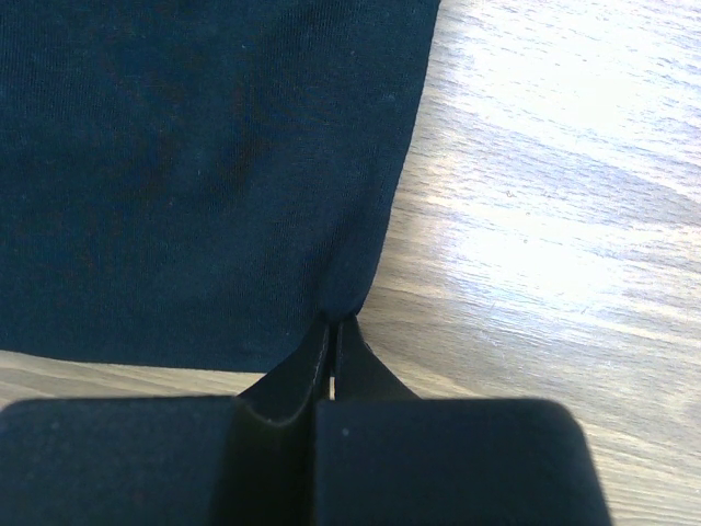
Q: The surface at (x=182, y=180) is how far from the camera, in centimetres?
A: It's roughly 13.0 centimetres from the lens.
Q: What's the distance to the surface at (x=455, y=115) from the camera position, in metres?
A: Roughly 0.114 metres.
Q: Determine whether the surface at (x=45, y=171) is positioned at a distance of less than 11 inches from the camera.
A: yes
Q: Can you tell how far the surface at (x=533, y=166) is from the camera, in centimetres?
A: 11.7 centimetres from the camera.
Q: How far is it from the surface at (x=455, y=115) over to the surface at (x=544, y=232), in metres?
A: roughly 0.043 metres
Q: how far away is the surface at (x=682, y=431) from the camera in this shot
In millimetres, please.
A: Its depth is about 155 millimetres.
